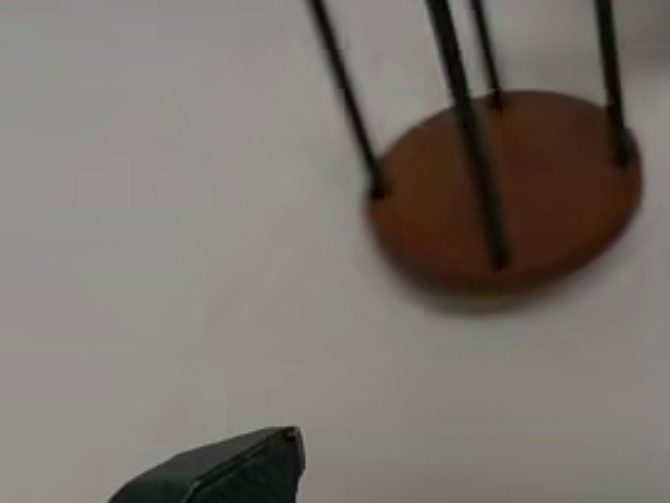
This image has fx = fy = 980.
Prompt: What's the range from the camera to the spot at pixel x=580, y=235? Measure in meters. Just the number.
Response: 0.327

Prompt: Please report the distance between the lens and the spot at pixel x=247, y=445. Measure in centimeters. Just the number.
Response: 9.6

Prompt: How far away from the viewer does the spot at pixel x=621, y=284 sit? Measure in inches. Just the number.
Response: 13.4

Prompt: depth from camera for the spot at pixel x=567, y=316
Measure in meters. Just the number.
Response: 0.339

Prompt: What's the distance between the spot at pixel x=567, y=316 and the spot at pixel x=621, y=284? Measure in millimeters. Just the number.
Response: 24

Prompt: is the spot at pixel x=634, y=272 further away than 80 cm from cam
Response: no

